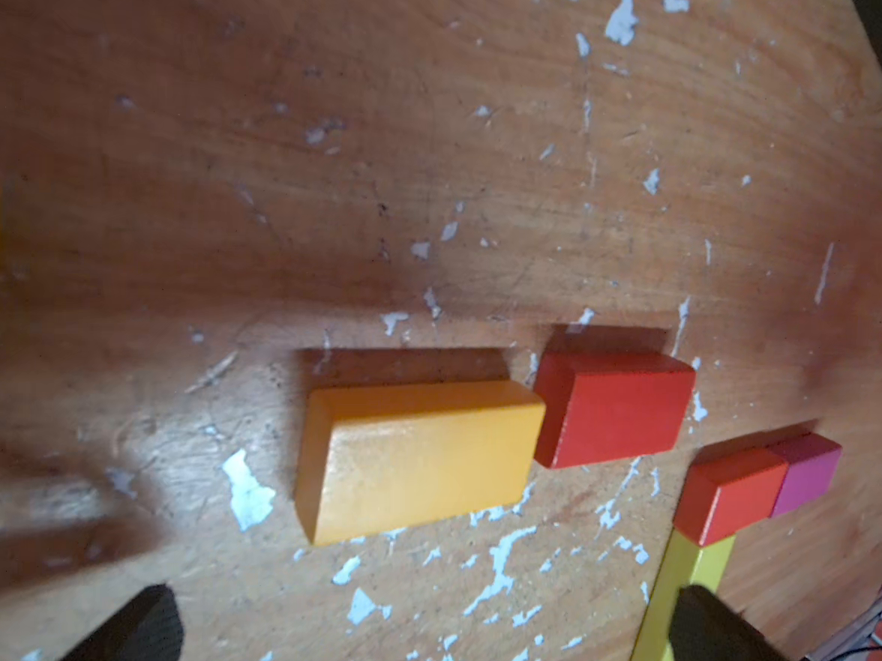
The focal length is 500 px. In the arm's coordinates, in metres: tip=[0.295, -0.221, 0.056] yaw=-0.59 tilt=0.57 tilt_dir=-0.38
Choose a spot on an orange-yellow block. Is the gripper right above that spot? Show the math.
Orange-yellow block: at (418, 462)
Spot straight below the gripper: (369, 534)
Offset right in the image ≈ 0.013 m
Offset up in the image ≈ 0.013 m
Image right, in the arm's axes = (cos(yaw), sin(yaw)) = (cos(-0.59), sin(-0.59)) = (0.831, -0.556)
Image up, in the arm's axes = (-sin(yaw), cos(yaw)) = (0.556, 0.831)
Move = offset right * image right + offset up * image up = 0.013 * (0.831, -0.556) + 0.013 * (0.556, 0.831) = (0.018, 0.004) m
New position = tip + move = (0.295, -0.221) + (0.018, 0.004) = (0.313, -0.217) m
Length of the move = sqrt(0.018^2 + 0.004^2) = 0.018 m
Lined up (within 0.02 m)? 0.018 < 0.02, so yes
